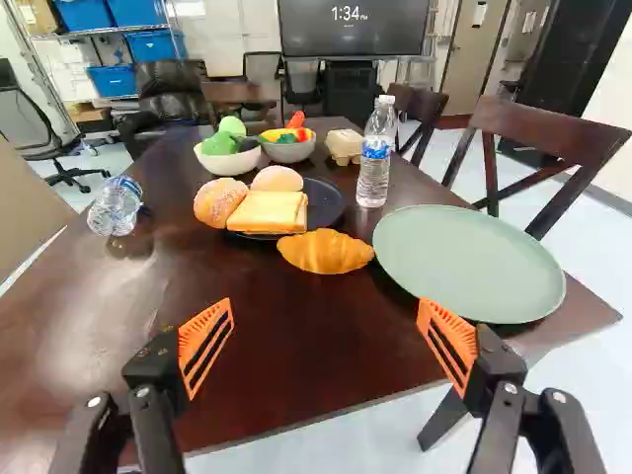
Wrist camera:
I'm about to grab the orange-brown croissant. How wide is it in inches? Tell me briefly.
2.5in
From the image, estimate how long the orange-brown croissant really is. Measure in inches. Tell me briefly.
Roughly 5.4in.
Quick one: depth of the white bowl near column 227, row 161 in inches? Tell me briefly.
Depth: 21.7in.
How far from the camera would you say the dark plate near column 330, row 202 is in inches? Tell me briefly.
It's about 19.0in away.
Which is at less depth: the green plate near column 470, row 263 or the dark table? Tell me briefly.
I'd say the dark table.
